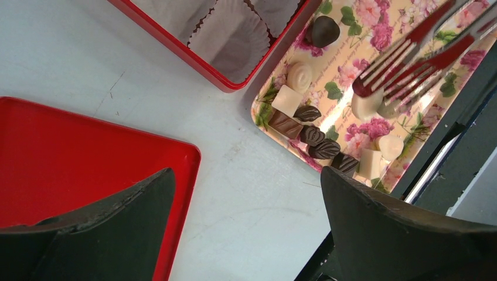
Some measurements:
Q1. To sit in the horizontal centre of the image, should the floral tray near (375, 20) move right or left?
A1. left

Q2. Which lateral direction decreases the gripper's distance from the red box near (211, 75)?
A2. left

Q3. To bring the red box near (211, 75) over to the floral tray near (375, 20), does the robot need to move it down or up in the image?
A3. up

